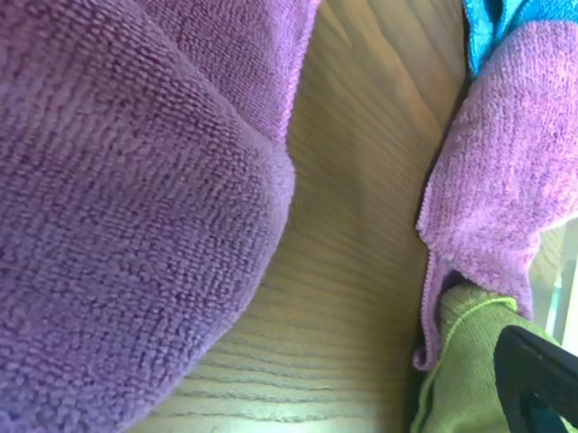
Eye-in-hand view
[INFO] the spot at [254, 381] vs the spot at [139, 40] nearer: The spot at [139, 40]
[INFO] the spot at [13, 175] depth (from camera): 7.4 cm
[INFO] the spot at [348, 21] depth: 15.2 cm
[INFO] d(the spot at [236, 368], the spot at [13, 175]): 8.8 cm
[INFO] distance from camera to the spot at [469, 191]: 20.4 cm
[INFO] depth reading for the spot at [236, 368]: 13.1 cm
